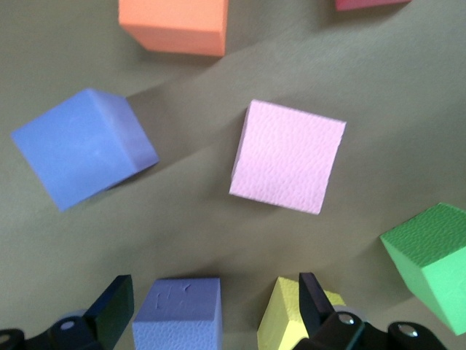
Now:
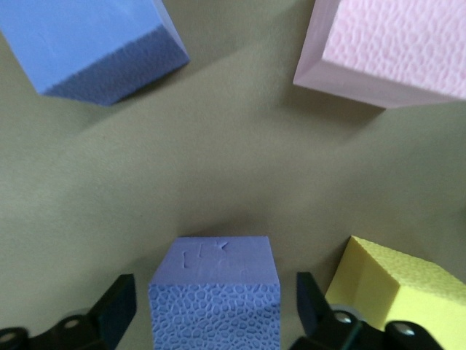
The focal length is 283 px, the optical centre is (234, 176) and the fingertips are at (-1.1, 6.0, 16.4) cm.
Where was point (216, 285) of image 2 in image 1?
[174, 322]
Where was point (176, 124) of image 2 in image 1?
[151, 204]
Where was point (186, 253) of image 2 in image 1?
[159, 295]
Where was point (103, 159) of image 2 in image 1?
[101, 227]
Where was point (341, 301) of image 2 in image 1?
[268, 326]
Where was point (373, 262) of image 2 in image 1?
[282, 301]
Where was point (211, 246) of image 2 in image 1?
[178, 288]
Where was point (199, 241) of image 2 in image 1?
[170, 284]
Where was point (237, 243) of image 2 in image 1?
[196, 285]
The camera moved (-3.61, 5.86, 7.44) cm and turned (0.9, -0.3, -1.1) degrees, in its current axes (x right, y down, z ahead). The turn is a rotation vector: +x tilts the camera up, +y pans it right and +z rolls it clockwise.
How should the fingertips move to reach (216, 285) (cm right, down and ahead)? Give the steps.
In image 1: (174, 322)
Lens distortion: small
With the camera's turn undone = (174, 322) rotated by (-0.9, 0.3, 1.1) degrees = (172, 326)
Shift in x = 172 - 216 = -44 px
Pixels from centre = 172 - 234 = -62 px
Depth = (focal length * move right - pixels from centre * move ahead) / shift = (283 * (-3.61) - (-62) * 7.44) / (-44) = (-1021.63 - (-461.28)) / (-44) = -560.35 / (-44) = 12.7 cm
Right of the camera = (x - centre x) * depth / focal length = (216 - 234) * 12.7 / 283 = -0.8 cm
Down from the camera = (y - centre y) * depth / focal length = (285 - 176) * 12.7 / 283 = 4.9 cm
Offset = (right, down, depth) - fingertips = (-0.8, 4.9, 12.7) - (-1.1, 6.0, 16.4) = (0.3, -1.1, -3.7) cm
Between the fingers? maybe
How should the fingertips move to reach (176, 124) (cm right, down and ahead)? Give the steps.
In image 1: (151, 204)
Lens distortion: small
With the camera's turn undone = (151, 204) rotated by (-0.9, 0.3, 1.1) degrees = (152, 207)
Shift in y = 207 - 124 = 83 px
Pixels from centre = 207 - 176 = 31 px
Depth = (focal length * move down - pixels from centre * move ahead) / shift = (283 * 5.86 - 31 * 7.44) / 83 = (1658.38 - 230.64) / 83 = 1427.74 / 83 = 17.2 cm
Right of the camera = (x - centre x) * depth / focal length = (176 - 234) * 17.2 / 283 = -3.5 cm
Down from the camera = (y - centre y) * depth / focal length = (124 - 176) * 17.2 / 283 = -3.2 cm
Offset = (right, down, depth) - fingertips = (-3.5, -3.2, 17.2) - (-1.1, 6.0, 16.4) = (-2.4, -9.2, 0.8) cm
Between the fingers? no
